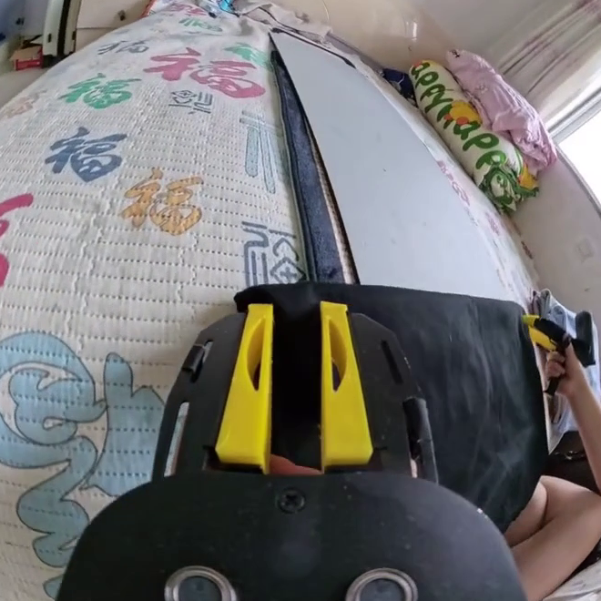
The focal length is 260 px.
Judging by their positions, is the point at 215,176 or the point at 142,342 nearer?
the point at 142,342

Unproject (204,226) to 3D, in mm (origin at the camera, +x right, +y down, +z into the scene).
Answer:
(-90, -69, 223)

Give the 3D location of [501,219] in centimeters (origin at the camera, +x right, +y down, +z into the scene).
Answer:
(122.0, -49.3, 121.8)

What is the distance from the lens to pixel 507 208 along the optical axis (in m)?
1.35

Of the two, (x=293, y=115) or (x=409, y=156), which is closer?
(x=293, y=115)

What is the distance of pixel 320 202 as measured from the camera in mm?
309

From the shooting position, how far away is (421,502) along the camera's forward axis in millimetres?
43

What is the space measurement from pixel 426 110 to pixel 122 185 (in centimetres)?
193.5

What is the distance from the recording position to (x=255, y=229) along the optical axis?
0.817ft

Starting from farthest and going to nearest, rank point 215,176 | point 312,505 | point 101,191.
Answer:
point 215,176, point 101,191, point 312,505

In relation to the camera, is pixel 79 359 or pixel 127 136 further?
pixel 127 136

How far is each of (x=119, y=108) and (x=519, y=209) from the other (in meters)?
2.20

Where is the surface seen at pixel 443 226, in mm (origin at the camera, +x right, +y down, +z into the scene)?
(296, -154, 468)

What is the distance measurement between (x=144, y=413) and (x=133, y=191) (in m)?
0.20

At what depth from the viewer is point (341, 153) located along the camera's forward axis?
15.39 inches

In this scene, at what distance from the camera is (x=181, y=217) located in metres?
0.22

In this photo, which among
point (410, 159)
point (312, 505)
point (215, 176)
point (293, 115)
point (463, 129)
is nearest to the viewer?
point (312, 505)

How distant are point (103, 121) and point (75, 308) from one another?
253 millimetres

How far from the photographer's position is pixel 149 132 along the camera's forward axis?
0.24 metres

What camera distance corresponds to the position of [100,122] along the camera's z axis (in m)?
0.21

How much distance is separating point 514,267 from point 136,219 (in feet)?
3.98

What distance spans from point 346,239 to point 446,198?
0.47 metres

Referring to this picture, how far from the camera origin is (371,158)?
438 millimetres
